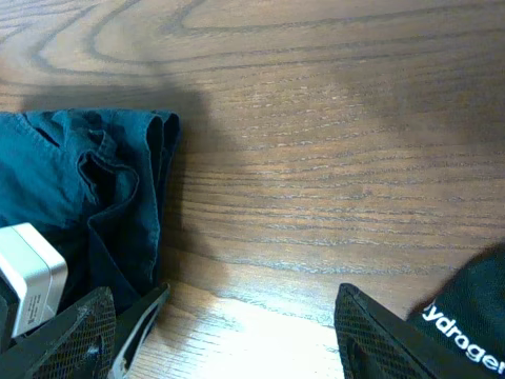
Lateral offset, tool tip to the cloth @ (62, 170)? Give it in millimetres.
left: 123
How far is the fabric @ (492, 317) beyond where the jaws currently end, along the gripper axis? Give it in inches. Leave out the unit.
2.3
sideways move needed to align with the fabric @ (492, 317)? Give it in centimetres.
right: 13.7
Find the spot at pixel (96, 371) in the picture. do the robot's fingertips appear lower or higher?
higher
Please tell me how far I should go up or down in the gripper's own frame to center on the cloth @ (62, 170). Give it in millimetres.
down: 24
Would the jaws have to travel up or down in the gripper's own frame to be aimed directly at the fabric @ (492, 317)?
down
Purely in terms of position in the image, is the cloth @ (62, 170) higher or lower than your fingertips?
higher
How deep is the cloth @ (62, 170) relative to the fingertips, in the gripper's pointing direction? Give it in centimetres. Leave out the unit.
16.9
